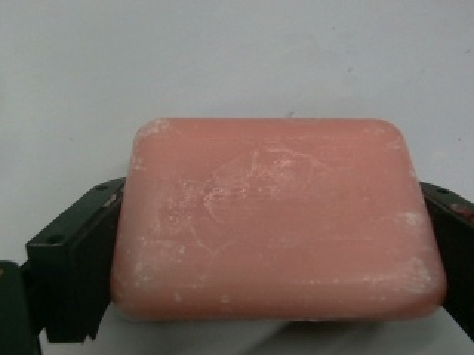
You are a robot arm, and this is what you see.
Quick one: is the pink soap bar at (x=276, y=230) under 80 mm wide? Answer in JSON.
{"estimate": true}
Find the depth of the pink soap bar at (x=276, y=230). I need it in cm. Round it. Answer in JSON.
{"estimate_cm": 7}
